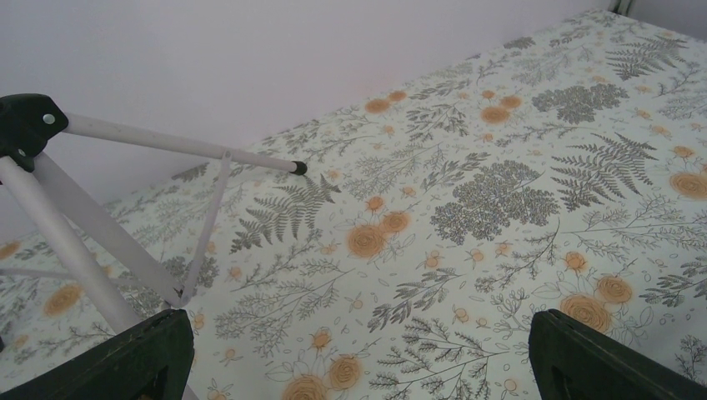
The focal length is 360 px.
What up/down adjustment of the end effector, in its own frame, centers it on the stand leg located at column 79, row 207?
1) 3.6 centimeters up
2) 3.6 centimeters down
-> 2) 3.6 centimeters down
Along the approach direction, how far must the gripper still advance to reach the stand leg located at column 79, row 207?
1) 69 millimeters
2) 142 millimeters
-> 2) 142 millimeters
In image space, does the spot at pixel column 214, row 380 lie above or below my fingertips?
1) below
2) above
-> 1) below
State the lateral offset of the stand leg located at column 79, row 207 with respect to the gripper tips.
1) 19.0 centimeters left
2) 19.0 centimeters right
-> 1) 19.0 centimeters left
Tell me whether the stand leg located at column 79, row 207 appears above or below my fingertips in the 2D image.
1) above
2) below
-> 1) above
